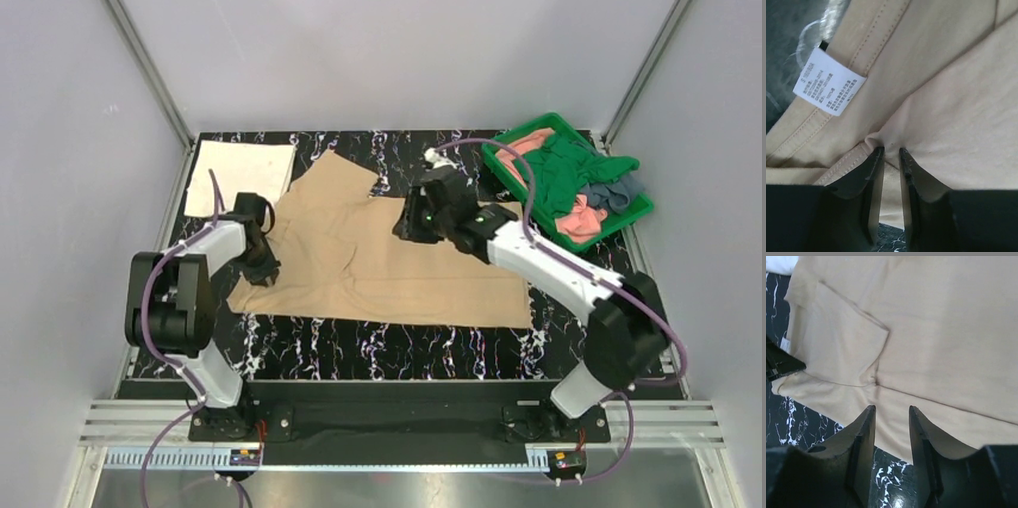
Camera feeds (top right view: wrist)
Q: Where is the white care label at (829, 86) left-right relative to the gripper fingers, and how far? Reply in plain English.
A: Just about 3.5 cm to the left.
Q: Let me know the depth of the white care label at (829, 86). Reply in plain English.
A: Approximately 11.7 cm.
